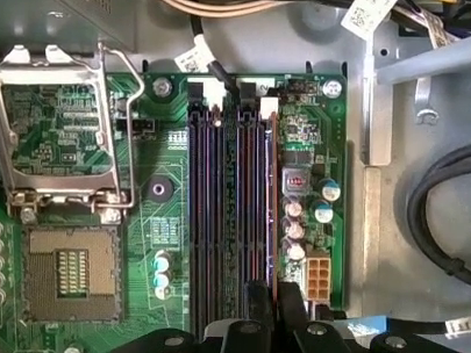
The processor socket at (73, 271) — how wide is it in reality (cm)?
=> 4.1
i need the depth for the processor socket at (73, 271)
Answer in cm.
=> 19.8
